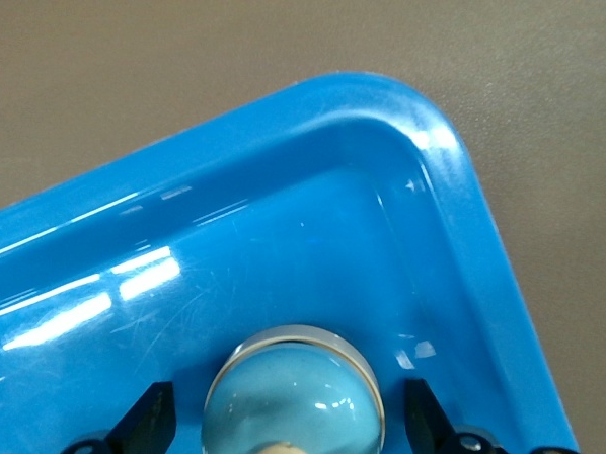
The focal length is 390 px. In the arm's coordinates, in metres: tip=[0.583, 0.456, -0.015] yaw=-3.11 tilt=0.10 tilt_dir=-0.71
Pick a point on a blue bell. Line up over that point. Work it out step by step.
Blue bell: at (291, 409)
Where the gripper would land: (289, 387)
Error right in the picture ≈ 0.008 m
Error up in the picture ≈ 0.016 m, after correcting for the viewing angle (in raw pixels, the point is below the landing spot)
Picture right, in the arm's axes = (cos(yaw), sin(yaw)) = (cos(-3.11), sin(-3.11)) = (-1.000, -0.032)
Picture up, in the arm's axes = (-sin(yaw), cos(yaw)) = (0.032, -1.000)
Move = error right · picture right + error up · picture up = 0.008 · (-1.000, -0.032) + 0.016 · (0.032, -1.000) = (-0.007, -0.016) m
Target = tip + move = (0.583, 0.456) + (-0.007, -0.016) = (0.576, 0.440) m
Distance to move = √((-0.007)² + (-0.016)²) = 0.017 m
Lined up before the move (within 0.02 m)? 0.017 < 0.02, so yes
